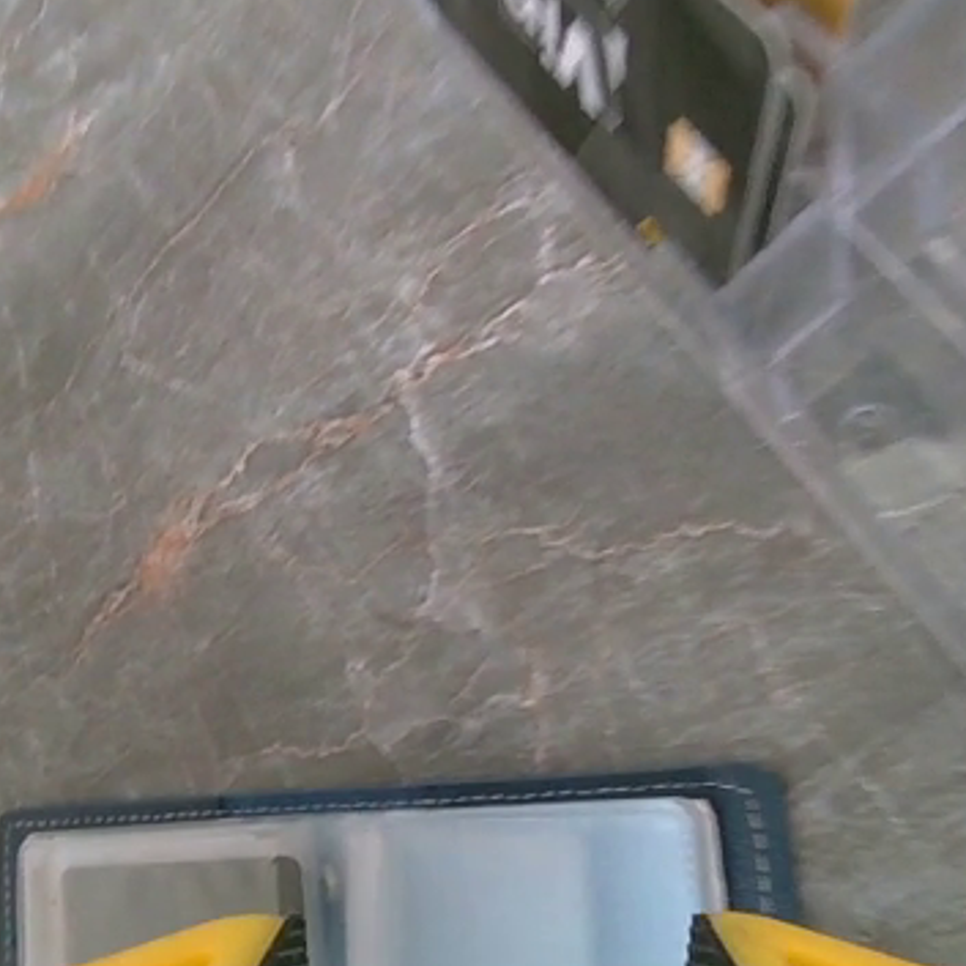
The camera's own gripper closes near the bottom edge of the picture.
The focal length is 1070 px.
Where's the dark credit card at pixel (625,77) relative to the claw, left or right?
right
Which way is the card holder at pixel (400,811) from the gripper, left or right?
left
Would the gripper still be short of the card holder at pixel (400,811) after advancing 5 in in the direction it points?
Nope.
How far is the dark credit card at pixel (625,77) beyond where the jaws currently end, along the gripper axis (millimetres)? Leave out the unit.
88
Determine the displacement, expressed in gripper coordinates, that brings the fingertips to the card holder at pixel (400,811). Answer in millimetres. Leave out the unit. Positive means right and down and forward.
-16, 47, 78
